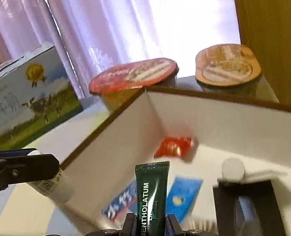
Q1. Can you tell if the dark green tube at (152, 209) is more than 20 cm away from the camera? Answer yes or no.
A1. no

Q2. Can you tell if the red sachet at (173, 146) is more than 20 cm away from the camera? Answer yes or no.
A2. yes

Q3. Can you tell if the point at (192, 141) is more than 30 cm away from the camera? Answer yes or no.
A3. yes

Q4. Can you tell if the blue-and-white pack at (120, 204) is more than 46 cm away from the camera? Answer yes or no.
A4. no

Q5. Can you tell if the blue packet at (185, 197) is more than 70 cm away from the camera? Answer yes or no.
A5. no

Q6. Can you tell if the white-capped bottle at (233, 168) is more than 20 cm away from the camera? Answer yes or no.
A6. yes

